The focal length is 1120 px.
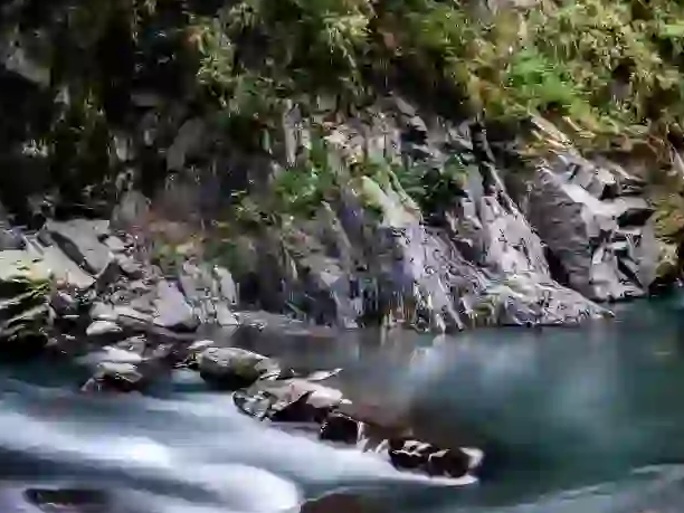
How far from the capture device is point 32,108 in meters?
16.8

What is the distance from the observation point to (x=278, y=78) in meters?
18.6

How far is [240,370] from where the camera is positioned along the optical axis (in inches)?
441

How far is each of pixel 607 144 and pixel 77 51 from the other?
1126cm

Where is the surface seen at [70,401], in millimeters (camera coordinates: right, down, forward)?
(-2479, 1328, 10085)

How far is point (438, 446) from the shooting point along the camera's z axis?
8.37 m

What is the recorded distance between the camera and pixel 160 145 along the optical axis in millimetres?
17678

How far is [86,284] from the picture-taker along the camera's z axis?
15.4 meters

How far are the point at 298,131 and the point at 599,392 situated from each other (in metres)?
8.61

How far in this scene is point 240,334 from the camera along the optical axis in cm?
1468

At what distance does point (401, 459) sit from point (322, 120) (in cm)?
1119

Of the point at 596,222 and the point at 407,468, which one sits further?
the point at 596,222

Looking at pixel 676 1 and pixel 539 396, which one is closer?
pixel 539 396

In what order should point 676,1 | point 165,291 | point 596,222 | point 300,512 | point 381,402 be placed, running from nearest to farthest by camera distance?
point 300,512 → point 381,402 → point 165,291 → point 596,222 → point 676,1

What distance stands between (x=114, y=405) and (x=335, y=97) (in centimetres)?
1002

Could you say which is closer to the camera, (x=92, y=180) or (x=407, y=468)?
(x=407, y=468)

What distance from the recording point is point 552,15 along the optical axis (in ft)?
85.2

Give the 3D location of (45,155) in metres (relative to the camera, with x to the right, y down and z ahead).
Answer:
(-4.50, -1.53, 16.81)

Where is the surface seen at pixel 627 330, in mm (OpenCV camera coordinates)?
(4034, 1047, 15928)

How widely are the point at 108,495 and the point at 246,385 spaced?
3985 millimetres

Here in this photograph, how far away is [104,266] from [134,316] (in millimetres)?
1882

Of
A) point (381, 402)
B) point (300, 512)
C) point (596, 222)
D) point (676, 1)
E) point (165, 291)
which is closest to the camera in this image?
point (300, 512)

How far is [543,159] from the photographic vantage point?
2113cm
